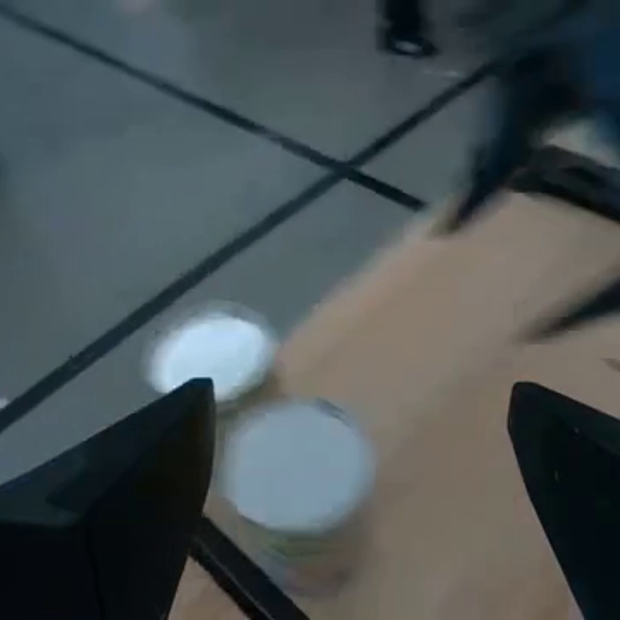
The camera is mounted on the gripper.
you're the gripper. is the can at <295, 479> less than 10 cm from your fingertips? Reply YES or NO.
NO
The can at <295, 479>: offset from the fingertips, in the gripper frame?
left by 2.3 cm, then down by 9.7 cm, then forward by 11.0 cm
